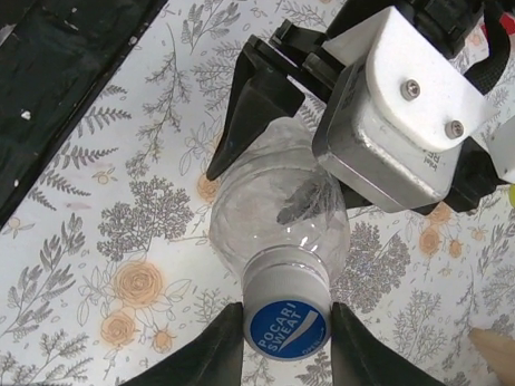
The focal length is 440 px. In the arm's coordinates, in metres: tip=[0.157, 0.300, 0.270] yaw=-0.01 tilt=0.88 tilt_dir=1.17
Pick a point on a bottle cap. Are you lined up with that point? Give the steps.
Bottle cap: pixel (285, 279)
Where the gripper would land if lowered vertically: (288, 313)
Error right in the image ≈ -0.004 m
Error up in the image ≈ 0.013 m
Image right, in the arm's axes = (cos(yaw), sin(yaw)) = (cos(-0.01), sin(-0.01)) = (1.000, -0.010)
Image up, in the arm's axes = (-sin(yaw), cos(yaw)) = (0.010, 1.000)
Move = error right × image right + error up × image up = -0.004 × (1.000, -0.010) + 0.013 × (0.010, 1.000) = (-0.004, 0.013) m
Goal = tip + move = (0.157, 0.300) + (-0.004, 0.013) = (0.153, 0.313) m
Length of the move = √((-0.004)² + 0.013²) = 0.014 m
Lined up (within 0.02 m)? 0.014 < 0.02, so yes
